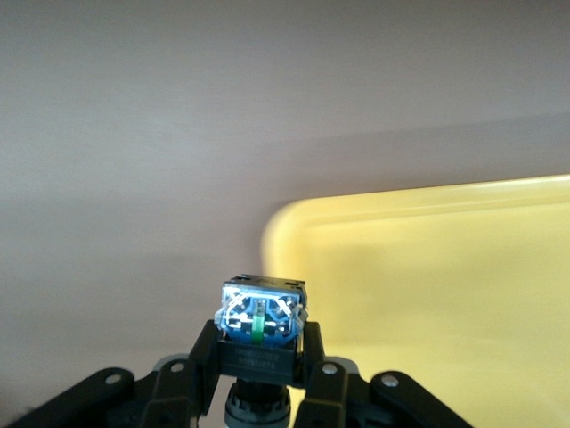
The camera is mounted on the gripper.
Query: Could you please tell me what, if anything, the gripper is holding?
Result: The gripper is holding a small, shiny, see-through blue block-like object with a dark top.
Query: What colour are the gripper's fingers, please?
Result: Black
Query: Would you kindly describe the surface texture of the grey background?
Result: The grey background looks smooth and plain, with soft shadows across it.
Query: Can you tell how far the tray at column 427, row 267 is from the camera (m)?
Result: Roughly 0.271 metres
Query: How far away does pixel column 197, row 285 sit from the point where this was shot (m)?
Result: Roughly 0.288 metres
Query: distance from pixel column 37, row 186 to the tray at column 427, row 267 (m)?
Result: Roughly 0.324 metres
